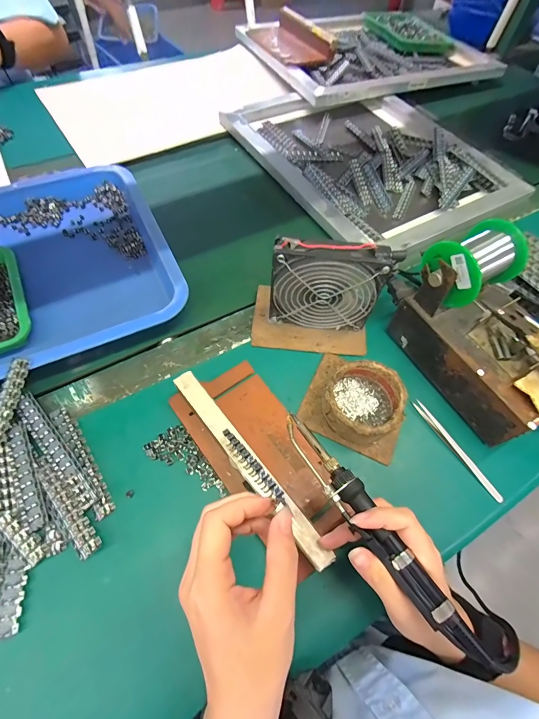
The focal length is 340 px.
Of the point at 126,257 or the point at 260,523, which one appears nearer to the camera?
the point at 260,523

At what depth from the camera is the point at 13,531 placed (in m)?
0.301

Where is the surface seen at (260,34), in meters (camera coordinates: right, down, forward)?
(-0.023, -0.803, 0.837)

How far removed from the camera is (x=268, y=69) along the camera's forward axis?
2.504 ft

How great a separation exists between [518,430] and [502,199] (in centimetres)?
44.1

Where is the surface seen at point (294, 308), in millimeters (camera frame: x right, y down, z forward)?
(30, -62, 406)

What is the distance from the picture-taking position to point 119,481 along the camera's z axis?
13.23 inches

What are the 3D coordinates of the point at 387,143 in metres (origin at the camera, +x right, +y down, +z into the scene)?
(0.222, -0.406, 0.638)

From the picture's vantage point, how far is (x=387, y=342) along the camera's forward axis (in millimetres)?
443

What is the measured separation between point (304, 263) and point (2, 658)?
42.1 centimetres

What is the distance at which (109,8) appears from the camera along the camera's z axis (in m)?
1.916

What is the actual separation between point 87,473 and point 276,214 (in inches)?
18.20

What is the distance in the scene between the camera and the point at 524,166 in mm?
659

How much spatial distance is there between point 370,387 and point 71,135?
28.06 inches

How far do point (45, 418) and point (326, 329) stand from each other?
33.1cm

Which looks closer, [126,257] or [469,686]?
[469,686]

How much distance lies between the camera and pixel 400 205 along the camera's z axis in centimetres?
56.8

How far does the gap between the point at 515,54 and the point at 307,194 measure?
89.8 centimetres

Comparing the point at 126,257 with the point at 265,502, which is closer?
the point at 265,502

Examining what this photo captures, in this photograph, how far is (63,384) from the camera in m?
0.384

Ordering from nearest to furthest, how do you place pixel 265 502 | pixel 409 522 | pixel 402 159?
pixel 265 502 < pixel 409 522 < pixel 402 159

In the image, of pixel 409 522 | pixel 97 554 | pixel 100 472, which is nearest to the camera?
pixel 409 522

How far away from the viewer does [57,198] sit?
1.750 feet
